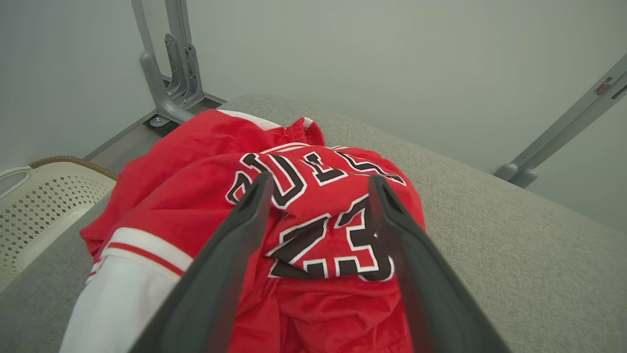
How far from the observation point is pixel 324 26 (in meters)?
0.462

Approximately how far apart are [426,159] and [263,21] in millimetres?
409

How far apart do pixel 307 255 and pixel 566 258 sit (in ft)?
1.030

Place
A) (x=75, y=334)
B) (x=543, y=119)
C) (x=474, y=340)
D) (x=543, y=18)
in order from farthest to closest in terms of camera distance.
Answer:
1. (x=543, y=119)
2. (x=543, y=18)
3. (x=75, y=334)
4. (x=474, y=340)

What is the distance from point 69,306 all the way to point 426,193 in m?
0.332

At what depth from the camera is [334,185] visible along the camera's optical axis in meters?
0.151

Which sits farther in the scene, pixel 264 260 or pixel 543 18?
pixel 543 18

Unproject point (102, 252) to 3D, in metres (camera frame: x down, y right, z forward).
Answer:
(0.047, -0.119, 0.131)

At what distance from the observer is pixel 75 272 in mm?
168

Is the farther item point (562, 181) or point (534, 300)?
point (562, 181)

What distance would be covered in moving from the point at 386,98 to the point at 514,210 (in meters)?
0.352

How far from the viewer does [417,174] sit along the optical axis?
300mm

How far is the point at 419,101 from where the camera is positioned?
21.61 inches

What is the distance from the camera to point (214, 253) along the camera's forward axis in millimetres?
68

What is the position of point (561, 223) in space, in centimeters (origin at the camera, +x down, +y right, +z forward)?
(7.1, 32.4, 29.7)

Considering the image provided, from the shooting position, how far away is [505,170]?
1.967ft

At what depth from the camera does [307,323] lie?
5.91 inches
